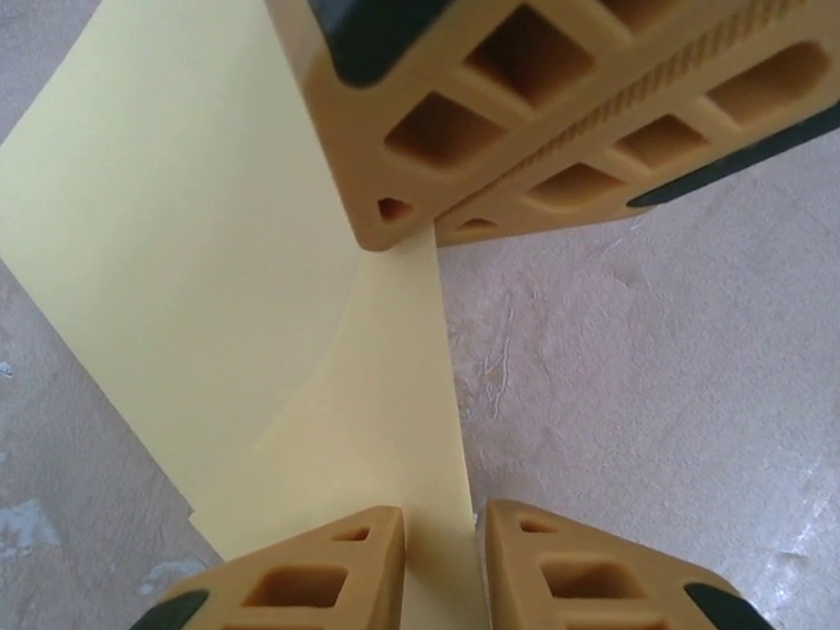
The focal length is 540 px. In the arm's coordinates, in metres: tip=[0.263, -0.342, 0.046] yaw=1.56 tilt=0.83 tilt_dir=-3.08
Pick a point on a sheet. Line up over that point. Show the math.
Sheet: pixel (180, 249)
Where the gripper would land: (448, 527)
Gap right in the picture ~ -0.075 m
Gap up in the picture ~ 0.071 m
Picture right, in the arm's axes = (cos(yaw), sin(yaw)) = (cos(1.56), sin(1.56)) = (0.011, 1.000)
Picture up, in the arm's axes = (-sin(yaw), cos(yaw)) = (-1.000, 0.011)
Move = gap right * picture right + gap up * picture up = -0.075 * (0.011, 1.000) + 0.071 * (-1.000, 0.011) = (-0.072, -0.074) m
New position = tip + move = (0.263, -0.342) + (-0.072, -0.074) = (0.191, -0.416) m
Distance to move = sqrt((-0.072)**2 + (-0.074)**2) = 0.103 m
Lined up before the move (within 0.02 m)? 0.103 >= 0.02, so no
